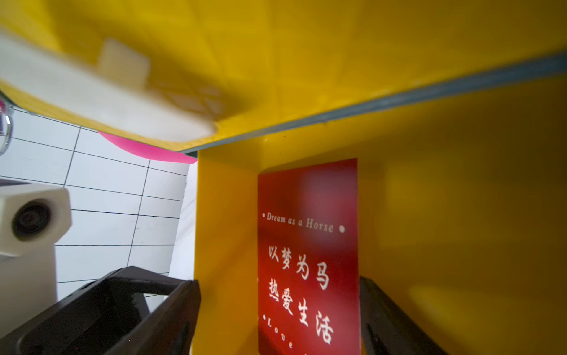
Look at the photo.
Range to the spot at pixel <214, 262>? Close to 15cm.
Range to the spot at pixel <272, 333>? Close to 15cm.
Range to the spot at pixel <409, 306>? Close to 9cm.
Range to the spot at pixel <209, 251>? Close to 14cm.
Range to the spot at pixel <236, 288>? Close to 15cm.
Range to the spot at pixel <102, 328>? Close to 14cm.
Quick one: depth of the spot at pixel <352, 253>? Around 10cm.
